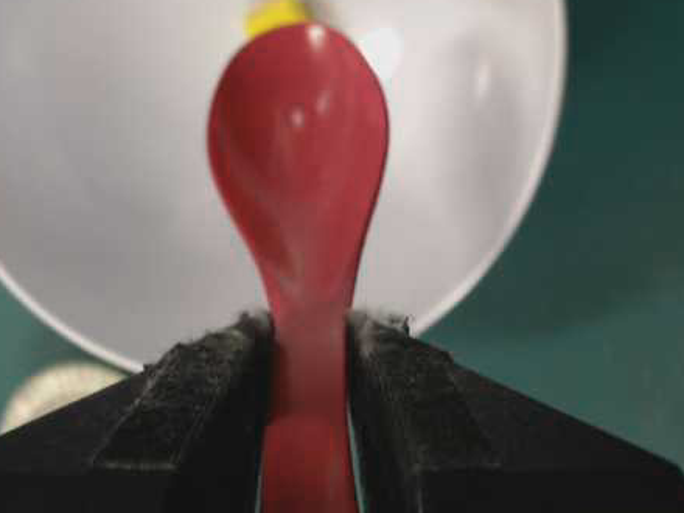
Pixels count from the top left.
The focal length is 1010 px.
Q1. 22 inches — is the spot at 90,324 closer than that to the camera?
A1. yes

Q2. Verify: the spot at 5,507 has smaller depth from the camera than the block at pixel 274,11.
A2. yes

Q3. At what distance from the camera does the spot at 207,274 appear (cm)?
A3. 24.5 centimeters

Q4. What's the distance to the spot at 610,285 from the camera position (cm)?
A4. 28.0 centimeters

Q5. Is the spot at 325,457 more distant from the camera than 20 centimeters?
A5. no

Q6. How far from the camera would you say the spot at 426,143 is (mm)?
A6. 248 millimeters

